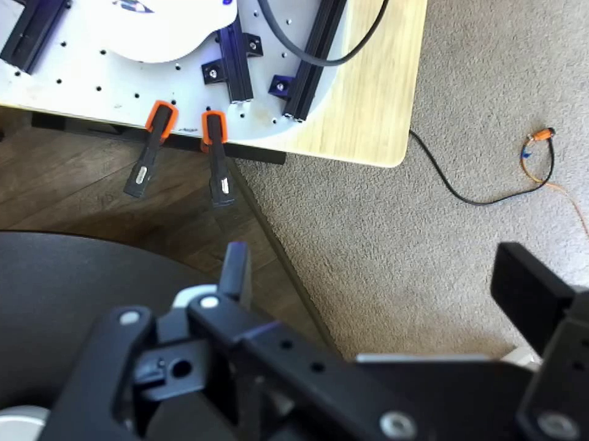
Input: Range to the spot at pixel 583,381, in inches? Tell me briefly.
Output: The spot at pixel 583,381 sits 3.2 in from the camera.
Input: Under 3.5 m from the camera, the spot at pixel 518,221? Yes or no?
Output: yes
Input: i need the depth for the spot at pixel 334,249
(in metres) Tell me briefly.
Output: The depth of the spot at pixel 334,249 is 1.356 m.
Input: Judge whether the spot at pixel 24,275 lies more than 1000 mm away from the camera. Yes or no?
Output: no
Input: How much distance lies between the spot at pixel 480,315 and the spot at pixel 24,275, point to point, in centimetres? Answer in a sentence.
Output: The segment joining the spot at pixel 480,315 and the spot at pixel 24,275 has a length of 135.7 cm.
